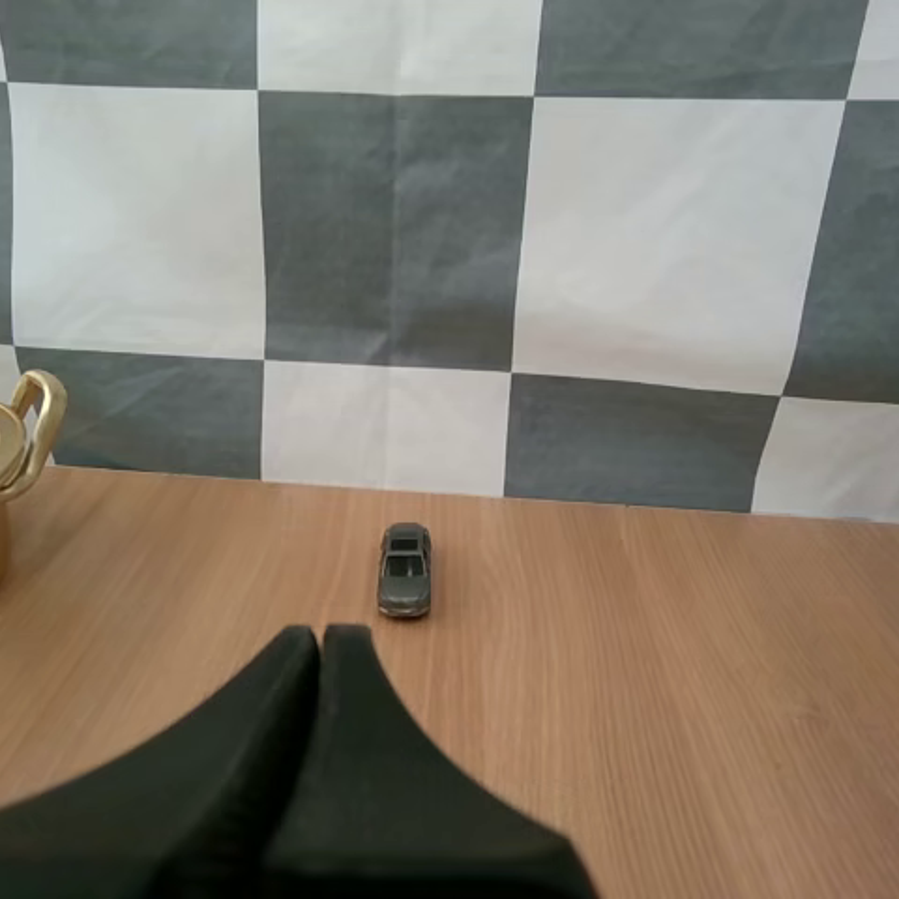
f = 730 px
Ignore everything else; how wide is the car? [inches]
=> I'd put it at 1.0 inches.
